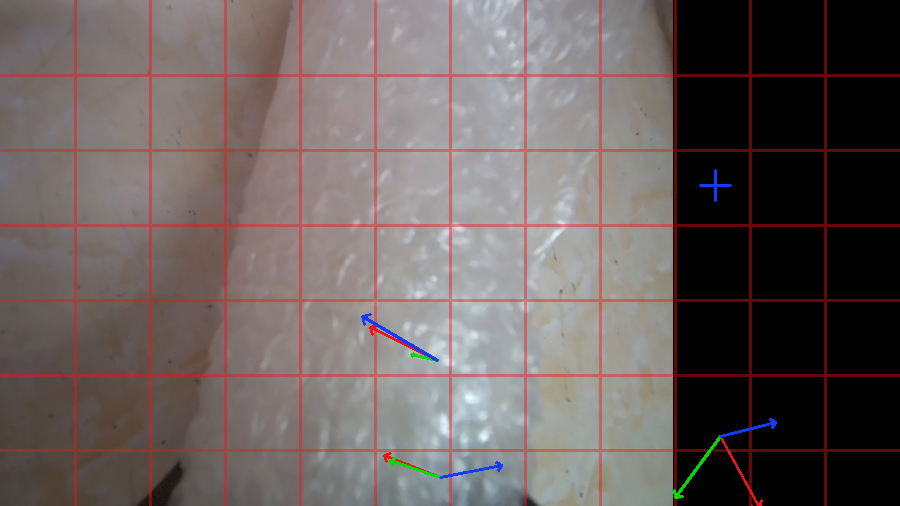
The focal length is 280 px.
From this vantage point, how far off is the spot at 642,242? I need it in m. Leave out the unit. 0.194
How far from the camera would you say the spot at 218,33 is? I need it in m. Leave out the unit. 0.115
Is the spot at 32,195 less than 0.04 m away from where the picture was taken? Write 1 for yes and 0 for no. 0
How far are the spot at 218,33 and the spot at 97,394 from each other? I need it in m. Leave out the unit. 0.131
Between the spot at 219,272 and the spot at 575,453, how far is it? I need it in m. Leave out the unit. 0.193
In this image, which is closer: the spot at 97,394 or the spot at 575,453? spot at 97,394
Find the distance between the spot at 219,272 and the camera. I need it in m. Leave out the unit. 0.103
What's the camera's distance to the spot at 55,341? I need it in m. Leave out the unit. 0.085
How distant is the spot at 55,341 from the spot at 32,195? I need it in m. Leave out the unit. 0.044
